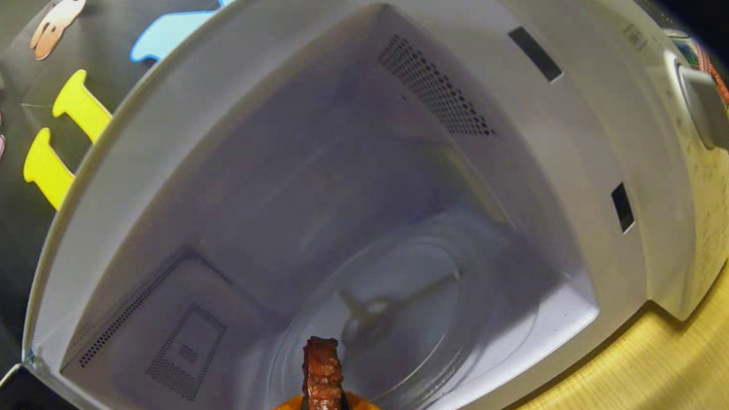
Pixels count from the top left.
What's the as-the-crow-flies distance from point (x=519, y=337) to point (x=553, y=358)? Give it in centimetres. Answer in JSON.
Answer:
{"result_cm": 2.3}
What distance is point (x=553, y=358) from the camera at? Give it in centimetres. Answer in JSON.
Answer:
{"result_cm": 11.3}
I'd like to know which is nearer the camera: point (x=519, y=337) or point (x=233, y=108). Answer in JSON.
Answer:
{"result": "point (x=233, y=108)"}
